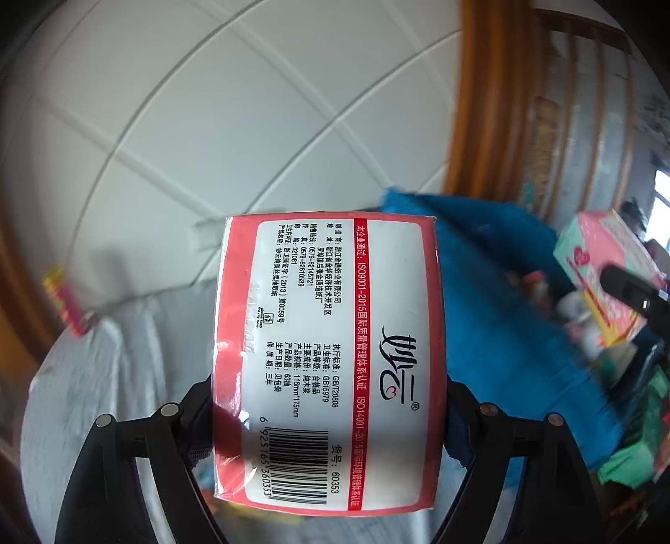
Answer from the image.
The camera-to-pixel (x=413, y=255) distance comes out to 9.1 centimeters.
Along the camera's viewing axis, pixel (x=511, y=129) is 69.1 centimeters out.
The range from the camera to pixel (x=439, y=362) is 8.1 centimeters.
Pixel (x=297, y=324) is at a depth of 8.6 centimeters.
